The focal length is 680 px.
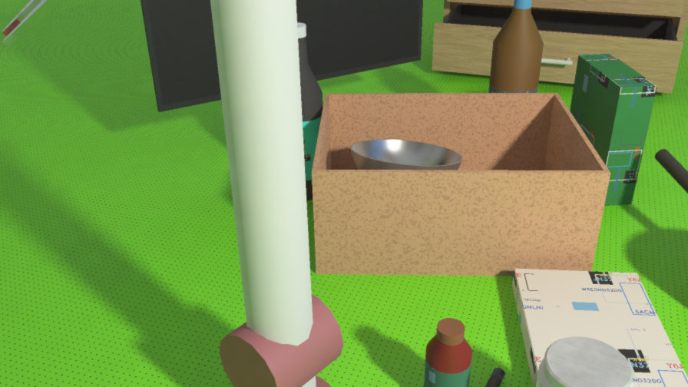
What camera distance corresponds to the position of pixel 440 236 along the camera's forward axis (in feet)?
3.180

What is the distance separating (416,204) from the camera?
37.21 inches

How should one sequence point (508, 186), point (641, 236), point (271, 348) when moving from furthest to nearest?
point (641, 236) > point (508, 186) > point (271, 348)

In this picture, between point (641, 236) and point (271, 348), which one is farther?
point (641, 236)

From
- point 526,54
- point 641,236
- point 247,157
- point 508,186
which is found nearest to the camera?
point 247,157

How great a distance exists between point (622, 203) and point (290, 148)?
79.9 centimetres

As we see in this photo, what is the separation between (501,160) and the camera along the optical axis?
48.47 inches

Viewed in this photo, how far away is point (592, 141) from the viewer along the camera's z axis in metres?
1.176

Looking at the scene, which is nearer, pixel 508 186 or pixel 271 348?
pixel 271 348

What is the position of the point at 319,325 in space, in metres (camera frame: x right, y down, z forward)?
(-0.024, 0.133, 0.686)

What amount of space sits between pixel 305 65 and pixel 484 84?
72.9cm

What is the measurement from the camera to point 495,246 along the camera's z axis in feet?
3.194

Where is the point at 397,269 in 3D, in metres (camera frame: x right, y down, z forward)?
(0.078, 0.111, 0.999)

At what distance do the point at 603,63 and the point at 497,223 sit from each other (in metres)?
0.410

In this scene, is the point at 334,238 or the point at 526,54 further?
the point at 526,54

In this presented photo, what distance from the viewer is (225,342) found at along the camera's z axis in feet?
2.224

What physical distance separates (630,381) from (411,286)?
0.386m

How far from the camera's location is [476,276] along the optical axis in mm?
999

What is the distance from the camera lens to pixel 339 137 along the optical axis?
1221 mm

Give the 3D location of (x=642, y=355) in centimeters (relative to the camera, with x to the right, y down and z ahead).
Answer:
(35.2, 19.1, 80.6)

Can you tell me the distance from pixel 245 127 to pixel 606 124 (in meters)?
0.767

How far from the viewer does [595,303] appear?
891 millimetres

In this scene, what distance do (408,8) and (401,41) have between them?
0.068m
